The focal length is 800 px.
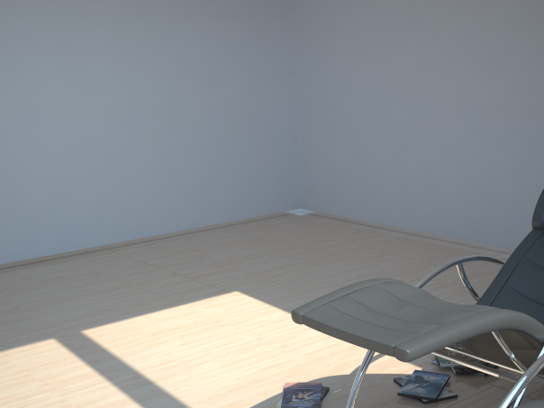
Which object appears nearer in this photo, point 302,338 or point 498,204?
point 302,338

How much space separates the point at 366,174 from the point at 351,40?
133 centimetres

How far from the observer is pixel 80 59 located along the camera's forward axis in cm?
692

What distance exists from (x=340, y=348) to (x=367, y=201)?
337 centimetres

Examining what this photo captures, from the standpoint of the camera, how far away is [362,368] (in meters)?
3.59

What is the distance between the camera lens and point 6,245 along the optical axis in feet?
22.1

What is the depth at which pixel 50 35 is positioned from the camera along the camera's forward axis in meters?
6.72

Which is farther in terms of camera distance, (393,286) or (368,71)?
(368,71)

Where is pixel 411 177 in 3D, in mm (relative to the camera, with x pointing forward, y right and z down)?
(7387, 1295, -243)

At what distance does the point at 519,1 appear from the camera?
6.21 meters

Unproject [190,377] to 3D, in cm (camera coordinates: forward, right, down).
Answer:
(433, -43, 92)

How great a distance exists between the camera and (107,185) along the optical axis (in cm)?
723

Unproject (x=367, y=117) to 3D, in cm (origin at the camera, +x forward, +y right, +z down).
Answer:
(771, 93, -84)

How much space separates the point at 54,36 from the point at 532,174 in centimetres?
413

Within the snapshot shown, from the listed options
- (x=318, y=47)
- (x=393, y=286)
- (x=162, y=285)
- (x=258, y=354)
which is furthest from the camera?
(x=318, y=47)

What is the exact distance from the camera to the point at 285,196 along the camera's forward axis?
8.56m

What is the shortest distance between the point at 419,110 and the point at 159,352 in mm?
3603

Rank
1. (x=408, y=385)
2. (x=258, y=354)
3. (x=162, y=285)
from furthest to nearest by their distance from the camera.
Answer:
1. (x=162, y=285)
2. (x=258, y=354)
3. (x=408, y=385)

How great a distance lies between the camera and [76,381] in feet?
14.3

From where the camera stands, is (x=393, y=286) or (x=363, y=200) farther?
(x=363, y=200)

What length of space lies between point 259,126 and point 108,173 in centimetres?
175

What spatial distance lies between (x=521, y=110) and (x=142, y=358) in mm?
3623

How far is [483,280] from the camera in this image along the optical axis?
591 cm
